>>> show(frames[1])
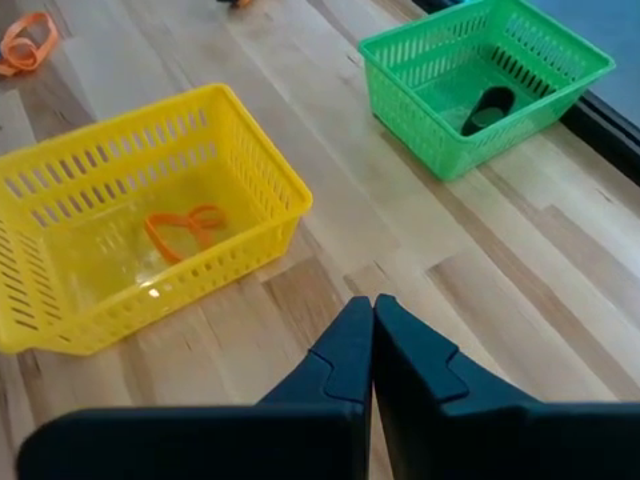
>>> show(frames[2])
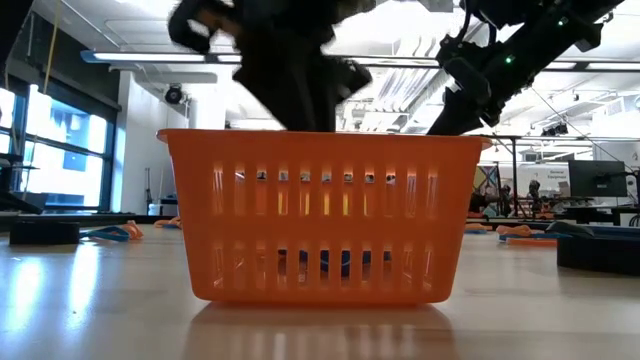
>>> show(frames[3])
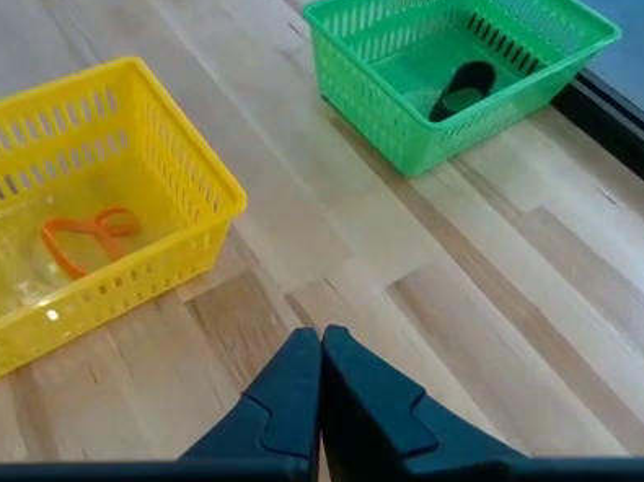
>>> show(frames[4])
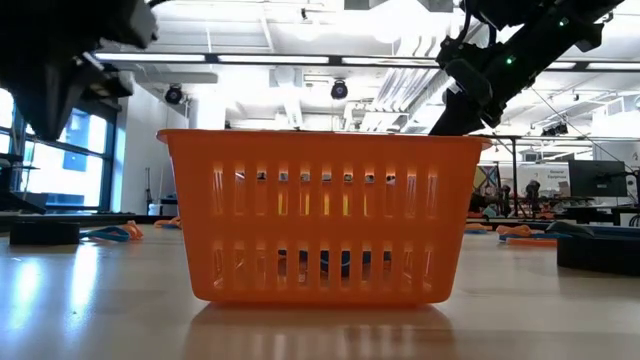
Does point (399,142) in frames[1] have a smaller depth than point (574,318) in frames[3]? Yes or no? no
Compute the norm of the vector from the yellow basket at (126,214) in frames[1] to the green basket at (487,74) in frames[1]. 30.9 centimeters
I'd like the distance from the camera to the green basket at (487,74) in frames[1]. 36.7 centimeters
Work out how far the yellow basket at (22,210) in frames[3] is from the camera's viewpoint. 26.5 centimeters
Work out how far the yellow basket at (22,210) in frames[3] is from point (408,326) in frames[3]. 20.7 centimeters
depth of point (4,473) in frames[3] 3.2 centimeters
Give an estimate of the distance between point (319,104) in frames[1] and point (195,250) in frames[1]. 15.8 centimeters
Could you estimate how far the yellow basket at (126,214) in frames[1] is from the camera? 28.1 centimeters
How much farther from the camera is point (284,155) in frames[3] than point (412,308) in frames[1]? 5.9 centimeters
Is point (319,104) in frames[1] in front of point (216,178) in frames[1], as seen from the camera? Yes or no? no
